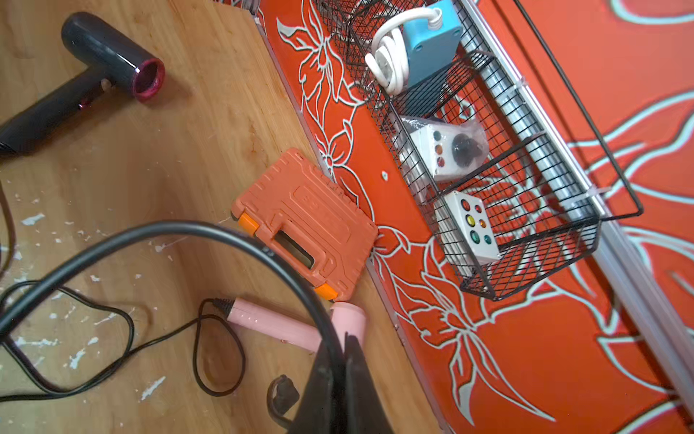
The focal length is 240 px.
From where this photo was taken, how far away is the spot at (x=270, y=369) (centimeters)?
Around 44.3 centimeters.
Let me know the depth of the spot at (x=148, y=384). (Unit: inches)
The depth is 13.3 inches.
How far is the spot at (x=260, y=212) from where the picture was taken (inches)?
About 16.0 inches.
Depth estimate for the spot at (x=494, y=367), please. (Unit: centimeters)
The camera is 50.8 centimeters from the spot at (x=494, y=367).
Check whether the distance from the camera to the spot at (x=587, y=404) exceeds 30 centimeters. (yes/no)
Yes
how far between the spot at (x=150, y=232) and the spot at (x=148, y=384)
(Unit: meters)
Around 0.375 meters.
